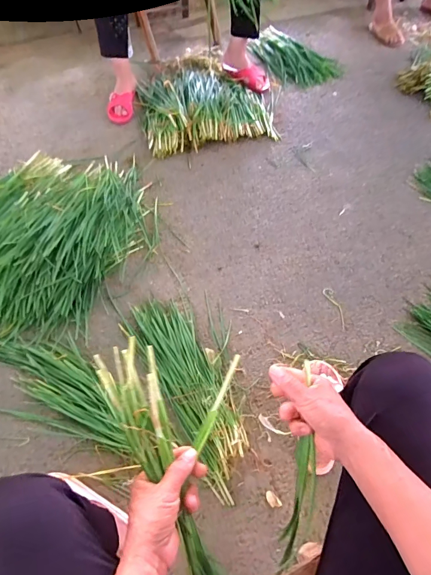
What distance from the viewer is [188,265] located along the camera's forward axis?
1035 mm

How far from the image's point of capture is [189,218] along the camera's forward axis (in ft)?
3.69

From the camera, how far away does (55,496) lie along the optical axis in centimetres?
39.2

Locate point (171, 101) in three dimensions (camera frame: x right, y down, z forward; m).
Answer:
(-0.167, -0.704, 1.371)

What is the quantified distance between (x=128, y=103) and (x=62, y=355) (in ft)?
3.34

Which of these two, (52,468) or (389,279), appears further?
(389,279)

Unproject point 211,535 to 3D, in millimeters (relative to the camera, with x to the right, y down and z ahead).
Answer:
(-9, 486, 708)

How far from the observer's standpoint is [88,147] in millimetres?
1321

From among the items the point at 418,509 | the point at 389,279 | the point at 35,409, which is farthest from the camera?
the point at 389,279

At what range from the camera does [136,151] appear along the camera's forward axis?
129.5 cm

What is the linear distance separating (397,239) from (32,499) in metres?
1.09

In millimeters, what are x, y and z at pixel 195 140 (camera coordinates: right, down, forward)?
(-71, -518, 1274)

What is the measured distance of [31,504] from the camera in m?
0.37

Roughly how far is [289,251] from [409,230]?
0.39 meters

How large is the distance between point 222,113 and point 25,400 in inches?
44.06

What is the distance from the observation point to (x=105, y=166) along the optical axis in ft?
3.90

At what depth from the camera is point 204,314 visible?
952 millimetres

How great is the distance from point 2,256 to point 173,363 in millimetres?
543

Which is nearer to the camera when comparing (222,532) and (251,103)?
(222,532)

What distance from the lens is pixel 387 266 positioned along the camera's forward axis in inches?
40.56

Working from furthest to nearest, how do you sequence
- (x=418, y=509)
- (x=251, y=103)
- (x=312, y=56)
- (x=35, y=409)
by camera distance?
1. (x=312, y=56)
2. (x=251, y=103)
3. (x=35, y=409)
4. (x=418, y=509)

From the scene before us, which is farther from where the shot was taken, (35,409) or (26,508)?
(35,409)

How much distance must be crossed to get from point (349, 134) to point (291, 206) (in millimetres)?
448
